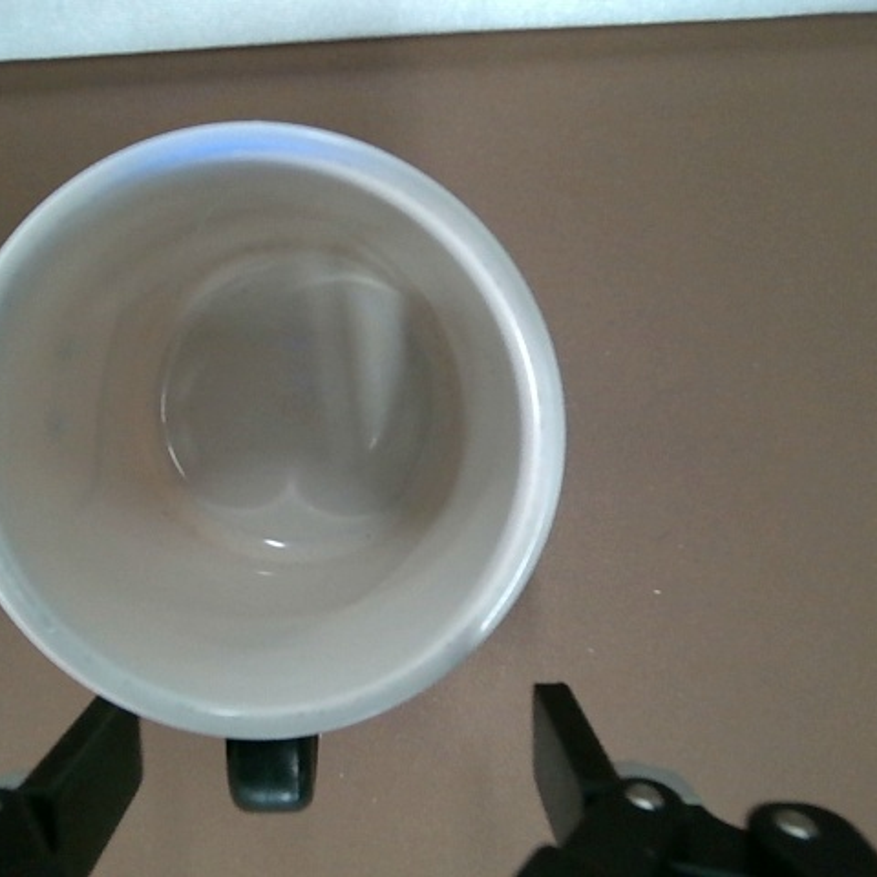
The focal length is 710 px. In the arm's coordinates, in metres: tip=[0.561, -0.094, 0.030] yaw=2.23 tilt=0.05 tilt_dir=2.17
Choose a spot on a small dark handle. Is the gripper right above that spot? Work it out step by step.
Small dark handle: pixel (274, 771)
Going straight down, the gripper lands at: (337, 698)
Gap right in the image ≈ -0.012 m
Gap up in the image ≈ 0.003 m
Image right, in the arm's axes = (cos(yaw), sin(yaw)) = (cos(2.23), sin(2.23)) = (-0.612, 0.790)
Image up, in the arm's axes = (-sin(yaw), cos(yaw)) = (-0.790, -0.612)
Move = gap right × image right + gap up × image up = -0.012 × (-0.612, 0.790) + 0.003 × (-0.790, -0.612) = (0.005, -0.011) m
New position = tip + move = (0.561, -0.094) + (0.005, -0.011) = (0.566, -0.105) m
Distance to move = √(0.005² + (-0.011)²) = 0.012 m
Lined up (within 0.02 m)? 0.012 < 0.02, so yes
